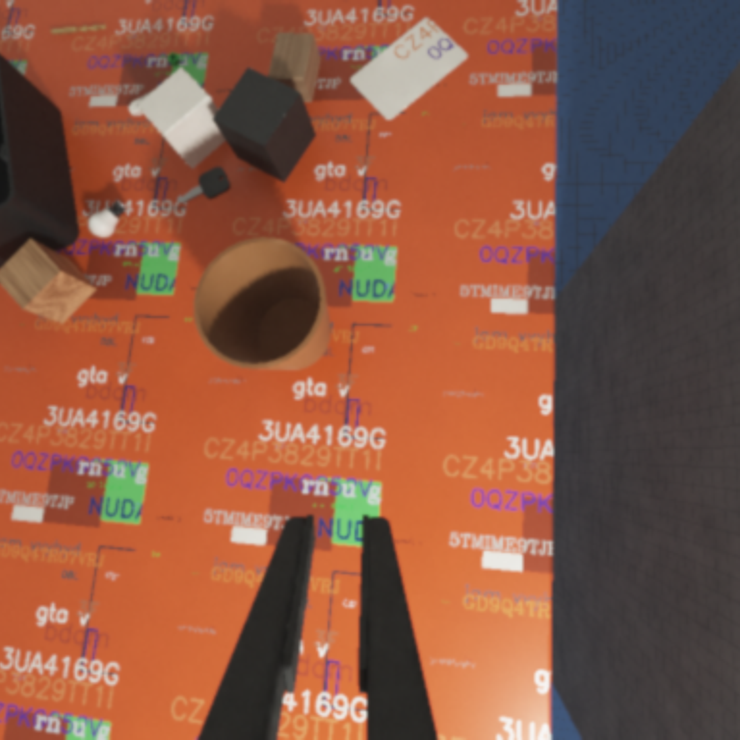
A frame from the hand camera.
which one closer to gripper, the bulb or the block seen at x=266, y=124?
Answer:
The block.
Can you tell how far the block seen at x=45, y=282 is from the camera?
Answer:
36.7 cm.
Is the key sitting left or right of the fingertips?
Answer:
Left.
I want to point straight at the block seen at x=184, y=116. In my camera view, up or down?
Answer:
Up.
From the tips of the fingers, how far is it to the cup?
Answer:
26.8 cm.
